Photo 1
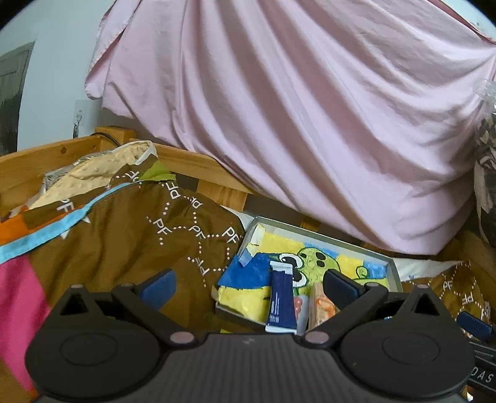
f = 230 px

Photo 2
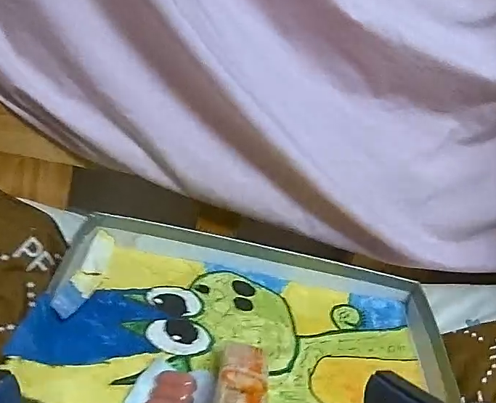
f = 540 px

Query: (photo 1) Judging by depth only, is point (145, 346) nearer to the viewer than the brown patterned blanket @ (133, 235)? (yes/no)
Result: Yes
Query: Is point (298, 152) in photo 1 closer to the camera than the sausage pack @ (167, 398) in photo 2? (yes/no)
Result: No
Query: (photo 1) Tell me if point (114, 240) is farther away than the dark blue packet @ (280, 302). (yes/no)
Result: No
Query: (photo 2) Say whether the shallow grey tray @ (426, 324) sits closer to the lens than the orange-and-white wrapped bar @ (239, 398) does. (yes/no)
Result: No
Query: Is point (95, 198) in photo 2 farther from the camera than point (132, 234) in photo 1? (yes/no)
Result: Yes
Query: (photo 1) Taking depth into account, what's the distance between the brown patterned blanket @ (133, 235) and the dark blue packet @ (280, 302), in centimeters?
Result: 24.3 cm
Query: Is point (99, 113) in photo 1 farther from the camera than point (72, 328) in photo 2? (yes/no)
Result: Yes
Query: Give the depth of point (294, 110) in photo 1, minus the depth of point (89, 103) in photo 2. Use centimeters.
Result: -8.4 cm
